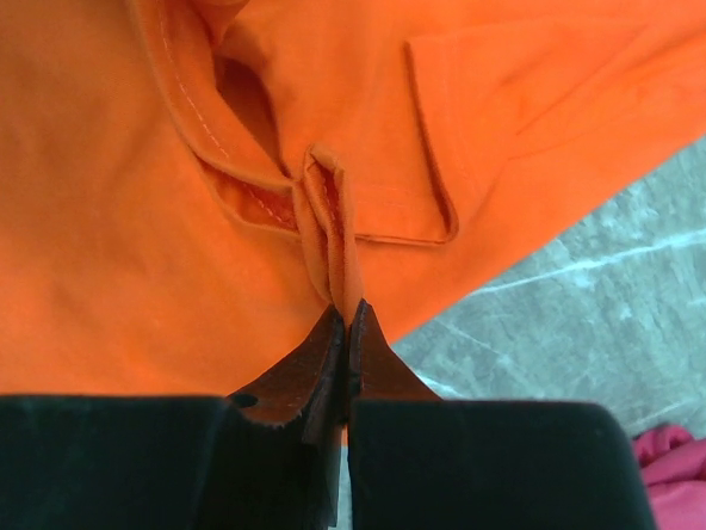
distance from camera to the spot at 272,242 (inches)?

Close to 7.1 in.

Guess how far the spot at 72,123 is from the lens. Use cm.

That's 16.1 cm.

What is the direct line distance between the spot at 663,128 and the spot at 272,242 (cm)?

The distance is about 19.4 cm.

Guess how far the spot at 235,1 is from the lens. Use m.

About 0.146 m.

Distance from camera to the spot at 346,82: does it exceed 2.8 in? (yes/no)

Yes.

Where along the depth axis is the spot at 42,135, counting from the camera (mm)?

Estimated at 160 mm.

